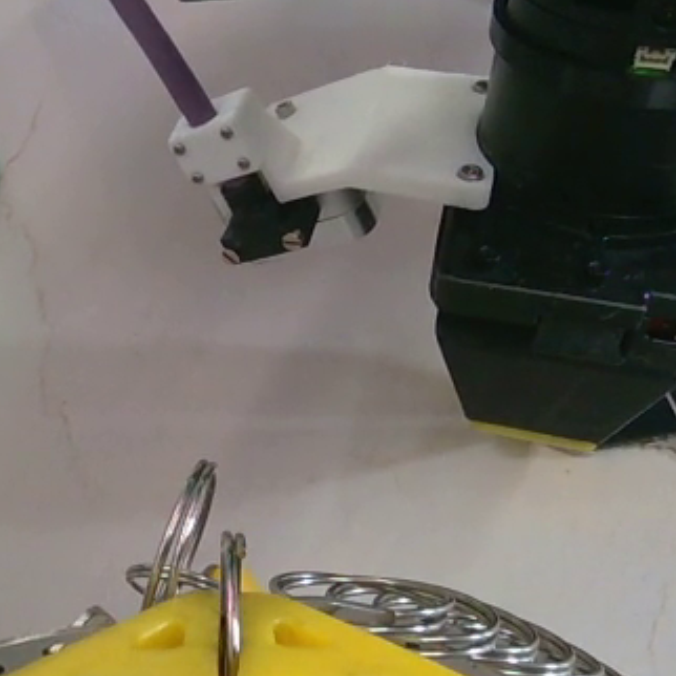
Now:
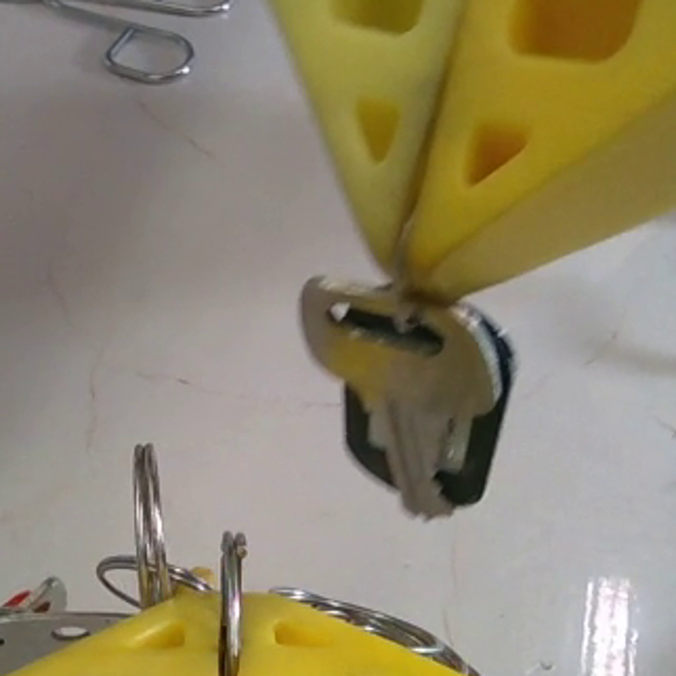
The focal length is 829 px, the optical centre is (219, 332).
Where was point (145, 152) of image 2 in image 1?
hidden
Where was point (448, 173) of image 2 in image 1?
moved
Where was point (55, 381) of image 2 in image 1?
hidden
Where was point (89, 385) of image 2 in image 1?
hidden
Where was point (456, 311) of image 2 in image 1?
moved
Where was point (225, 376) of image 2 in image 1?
hidden
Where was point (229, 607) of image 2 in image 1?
on the gripper
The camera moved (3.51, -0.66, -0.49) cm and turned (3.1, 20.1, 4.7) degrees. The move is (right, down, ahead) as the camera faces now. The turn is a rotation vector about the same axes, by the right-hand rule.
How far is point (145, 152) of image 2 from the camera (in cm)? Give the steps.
Match in image 1: hidden, so can't triangulate
Depth by eye ≈ 39.3 cm
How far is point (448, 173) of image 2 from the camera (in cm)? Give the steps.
Match in image 1: it moved, so can't triangulate
Depth by eye ≈ 7.7 cm
